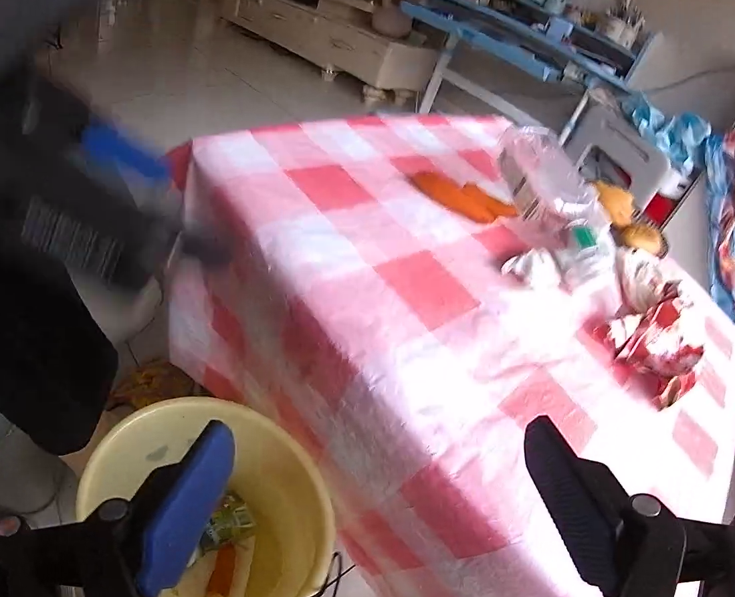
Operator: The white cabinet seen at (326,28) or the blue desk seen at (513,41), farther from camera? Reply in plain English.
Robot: For the white cabinet seen at (326,28) versus the blue desk seen at (513,41), the deeper object is the white cabinet.
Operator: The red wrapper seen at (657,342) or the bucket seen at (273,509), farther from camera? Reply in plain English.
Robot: For the red wrapper seen at (657,342) versus the bucket seen at (273,509), the deeper object is the bucket.
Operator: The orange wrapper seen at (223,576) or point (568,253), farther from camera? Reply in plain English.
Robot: For the orange wrapper seen at (223,576) versus point (568,253), the deeper object is the orange wrapper seen at (223,576).
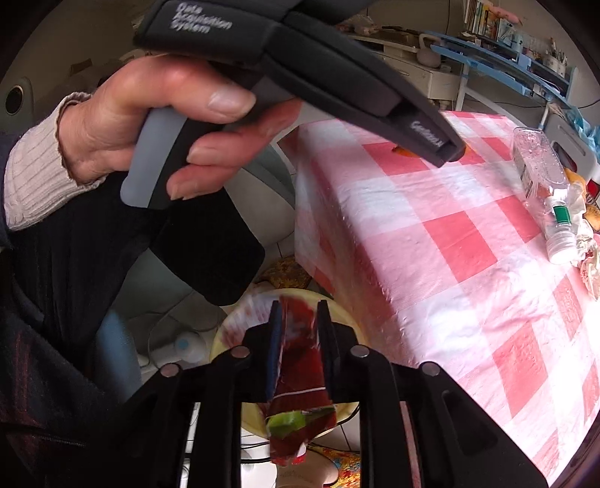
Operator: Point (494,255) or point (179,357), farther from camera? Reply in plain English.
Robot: For point (494,255) versus point (179,357), the deeper object is point (179,357).
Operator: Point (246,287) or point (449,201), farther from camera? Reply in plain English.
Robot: For point (246,287) versus point (449,201), the deeper object is point (246,287).
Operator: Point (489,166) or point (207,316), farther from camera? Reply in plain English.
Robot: For point (489,166) versus point (207,316), the deeper object is point (207,316).
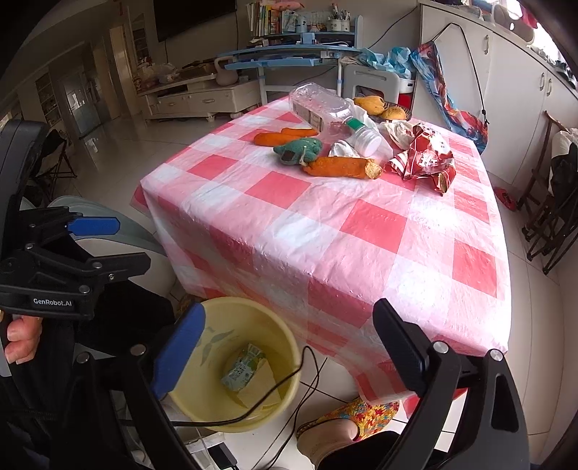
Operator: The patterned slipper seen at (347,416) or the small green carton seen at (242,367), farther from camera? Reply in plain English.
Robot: For the patterned slipper seen at (347,416) versus the small green carton seen at (242,367), the deeper object is the small green carton.
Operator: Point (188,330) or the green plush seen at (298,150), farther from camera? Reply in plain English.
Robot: For point (188,330) versus the green plush seen at (298,150), the deeper object is the green plush seen at (298,150).
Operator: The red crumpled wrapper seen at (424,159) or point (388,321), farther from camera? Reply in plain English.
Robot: For the red crumpled wrapper seen at (424,159) versus point (388,321), the deeper object is the red crumpled wrapper seen at (424,159).
